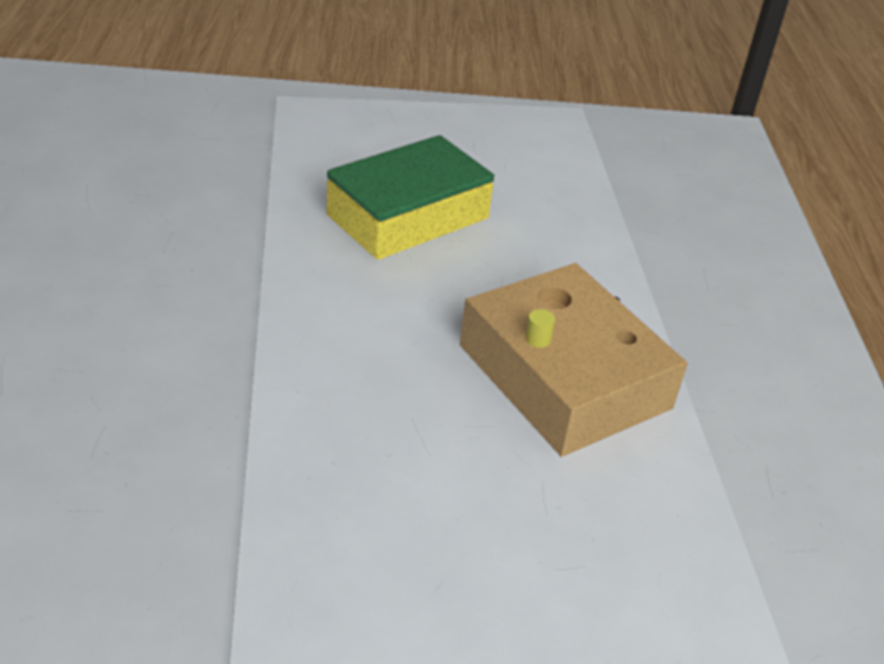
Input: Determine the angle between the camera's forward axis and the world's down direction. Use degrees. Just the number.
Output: 50
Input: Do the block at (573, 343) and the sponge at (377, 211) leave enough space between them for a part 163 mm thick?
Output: nope
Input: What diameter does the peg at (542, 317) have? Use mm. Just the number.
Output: 13
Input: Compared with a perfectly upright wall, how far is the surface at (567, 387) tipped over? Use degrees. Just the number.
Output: 90
